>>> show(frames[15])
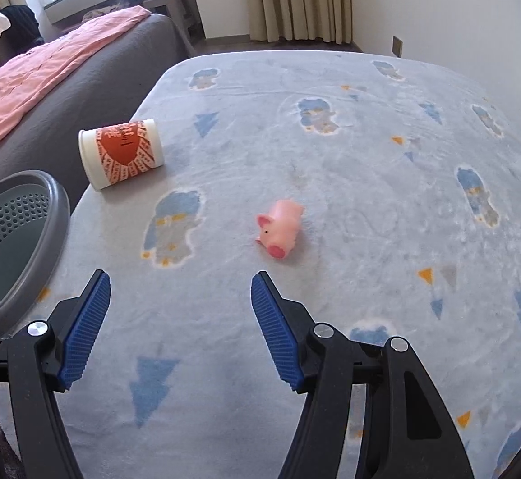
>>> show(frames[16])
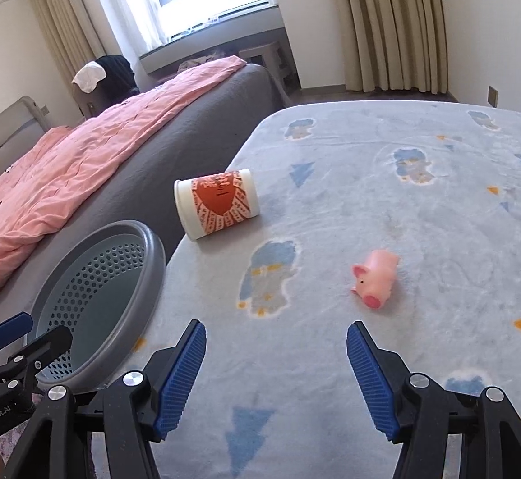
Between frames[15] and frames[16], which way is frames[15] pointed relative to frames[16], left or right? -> right
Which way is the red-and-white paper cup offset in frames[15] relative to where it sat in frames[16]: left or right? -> left
